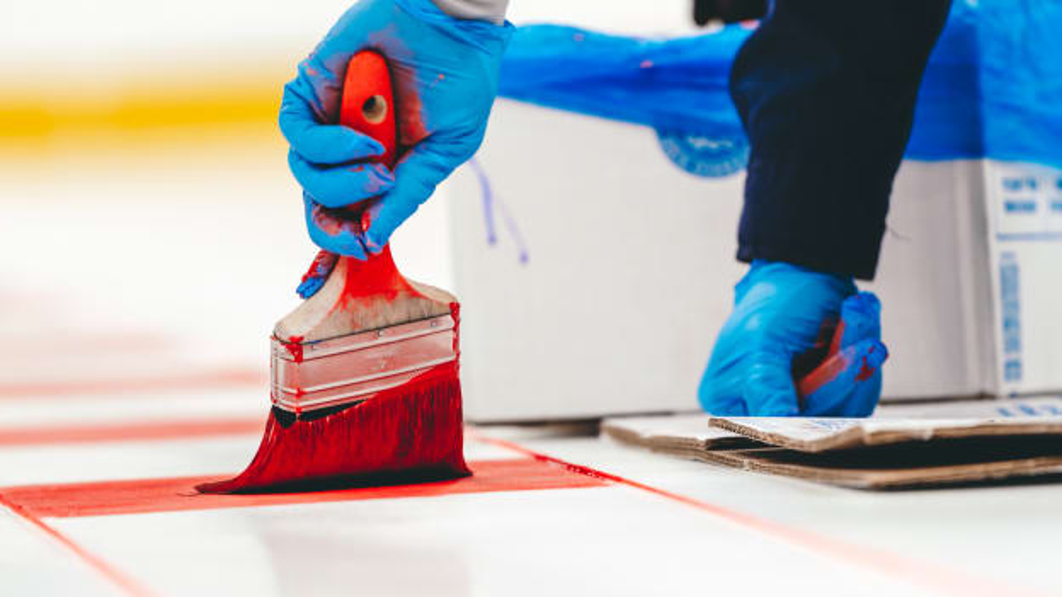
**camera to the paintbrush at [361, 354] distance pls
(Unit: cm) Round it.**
90

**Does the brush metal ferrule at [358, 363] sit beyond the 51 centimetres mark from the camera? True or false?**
true

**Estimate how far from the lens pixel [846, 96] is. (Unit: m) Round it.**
1.12

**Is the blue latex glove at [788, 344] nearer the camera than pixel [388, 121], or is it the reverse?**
pixel [388, 121]

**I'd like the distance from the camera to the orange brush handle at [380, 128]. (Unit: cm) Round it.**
91

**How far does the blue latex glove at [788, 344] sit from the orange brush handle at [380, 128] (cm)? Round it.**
30

